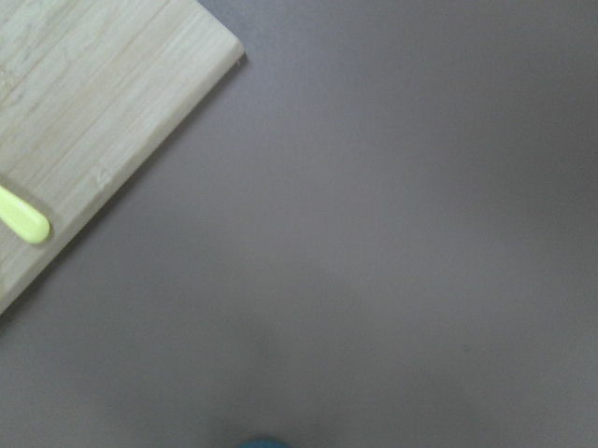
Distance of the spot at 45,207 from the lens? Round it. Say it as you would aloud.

thirty-two centimetres

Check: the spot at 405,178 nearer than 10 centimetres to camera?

no

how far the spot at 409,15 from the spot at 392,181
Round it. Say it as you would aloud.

thirteen centimetres

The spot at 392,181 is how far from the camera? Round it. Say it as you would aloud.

thirty-two centimetres

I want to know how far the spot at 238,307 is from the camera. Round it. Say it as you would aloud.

thirty-two centimetres

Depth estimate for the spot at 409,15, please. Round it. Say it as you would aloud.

thirty-two centimetres

